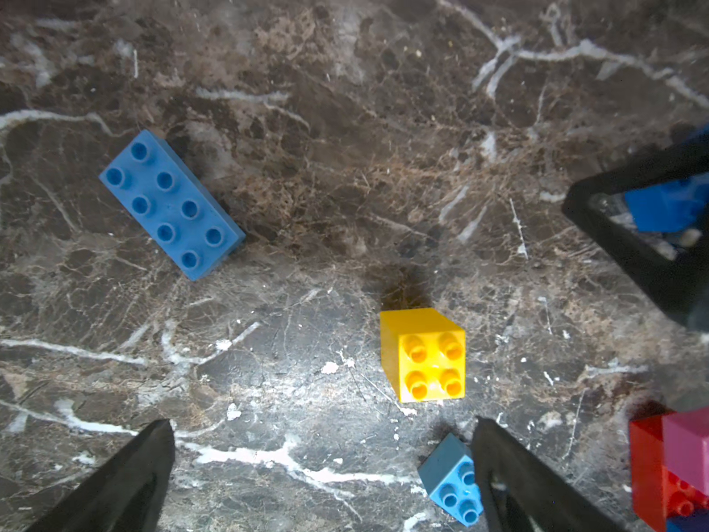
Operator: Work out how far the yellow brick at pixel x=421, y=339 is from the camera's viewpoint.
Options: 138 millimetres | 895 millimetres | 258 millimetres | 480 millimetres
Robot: 138 millimetres
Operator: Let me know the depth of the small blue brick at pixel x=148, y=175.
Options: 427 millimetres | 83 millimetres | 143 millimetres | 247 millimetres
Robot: 143 millimetres
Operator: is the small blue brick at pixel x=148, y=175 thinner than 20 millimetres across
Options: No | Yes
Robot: No
